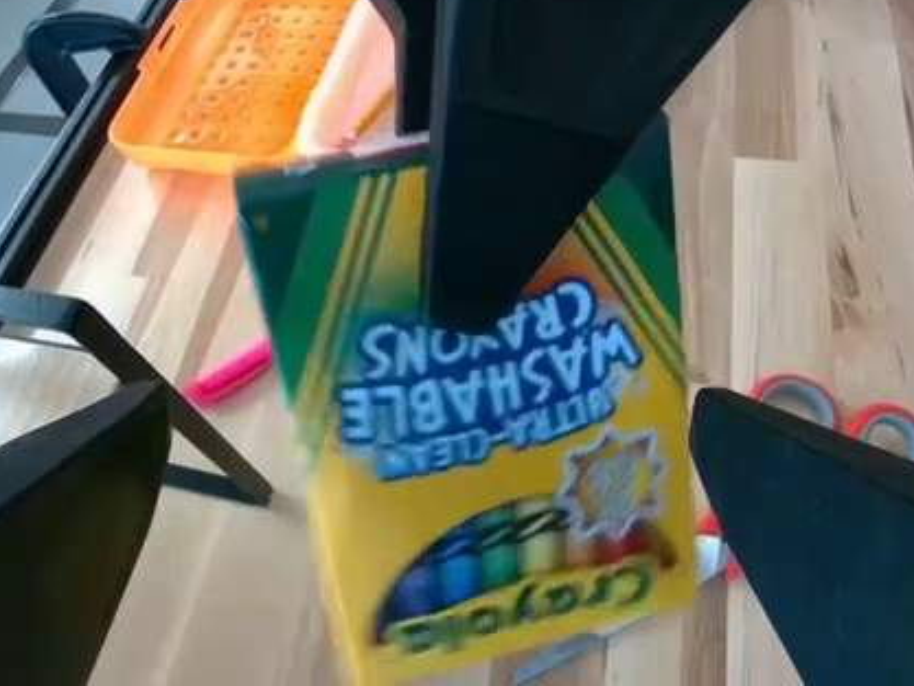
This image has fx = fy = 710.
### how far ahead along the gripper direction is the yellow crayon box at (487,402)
That'd be 0.4 in.

